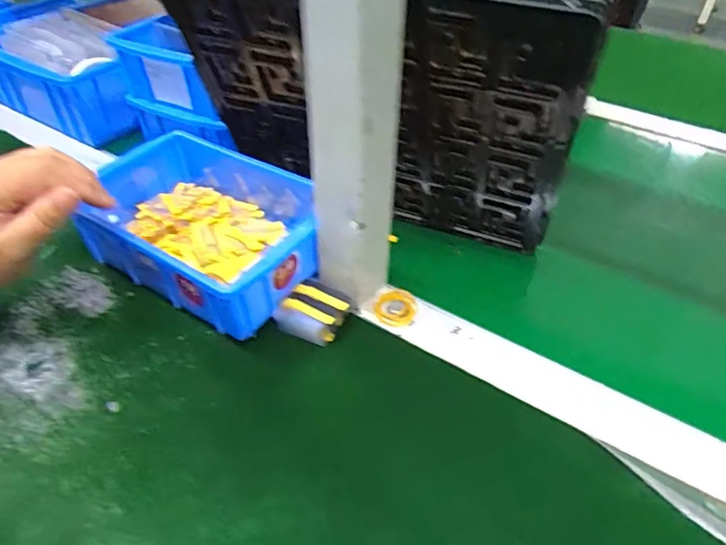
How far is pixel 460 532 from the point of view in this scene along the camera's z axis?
0.998 feet

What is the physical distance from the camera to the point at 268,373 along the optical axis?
38.1cm

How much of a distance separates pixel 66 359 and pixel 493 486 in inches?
12.12

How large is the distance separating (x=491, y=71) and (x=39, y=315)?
14.97 inches

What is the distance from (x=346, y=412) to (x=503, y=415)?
4.04 inches

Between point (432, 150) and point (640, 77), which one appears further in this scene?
point (640, 77)

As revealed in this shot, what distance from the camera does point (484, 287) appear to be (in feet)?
1.724

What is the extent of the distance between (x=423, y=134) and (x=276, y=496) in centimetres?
27.3

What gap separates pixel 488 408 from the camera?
0.356 meters

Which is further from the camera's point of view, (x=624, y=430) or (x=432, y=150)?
(x=432, y=150)

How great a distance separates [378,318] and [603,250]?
231 mm

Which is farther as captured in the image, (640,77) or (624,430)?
(640,77)

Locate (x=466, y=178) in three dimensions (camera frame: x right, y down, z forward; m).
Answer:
(0.082, -0.075, 0.429)

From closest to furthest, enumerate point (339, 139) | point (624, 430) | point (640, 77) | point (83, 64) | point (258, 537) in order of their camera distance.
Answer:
point (258, 537)
point (624, 430)
point (339, 139)
point (83, 64)
point (640, 77)

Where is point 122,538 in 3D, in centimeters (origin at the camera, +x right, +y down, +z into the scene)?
(-13.4, 14.8, 29.9)

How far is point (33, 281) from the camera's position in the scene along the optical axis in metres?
0.448

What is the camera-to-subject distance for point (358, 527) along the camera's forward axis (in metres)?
0.308

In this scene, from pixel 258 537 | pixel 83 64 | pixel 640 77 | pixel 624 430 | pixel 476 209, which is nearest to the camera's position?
pixel 258 537

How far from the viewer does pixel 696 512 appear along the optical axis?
12.23 inches

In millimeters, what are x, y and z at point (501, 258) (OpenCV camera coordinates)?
(126, -13, 490)

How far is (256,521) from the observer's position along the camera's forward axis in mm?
306

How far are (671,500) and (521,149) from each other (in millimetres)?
241

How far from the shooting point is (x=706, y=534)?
30.0 centimetres
